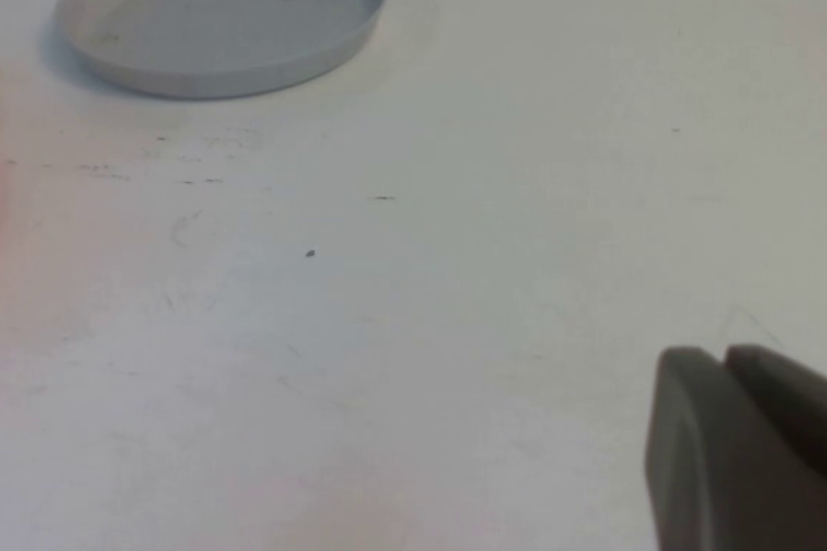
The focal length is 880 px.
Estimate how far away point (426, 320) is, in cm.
31.7
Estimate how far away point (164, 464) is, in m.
0.27
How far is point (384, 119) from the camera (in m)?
0.42
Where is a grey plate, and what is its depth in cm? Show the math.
Position in the image: (226, 13)
Endpoints: (55, 14), (377, 14)
Apparent size = 377 - 55 = 322 px
Real size ≈ 17.4 cm
Distance from the camera = focal length · real size / apparent size = 880 · 17.4 / 322 = 47.6 cm
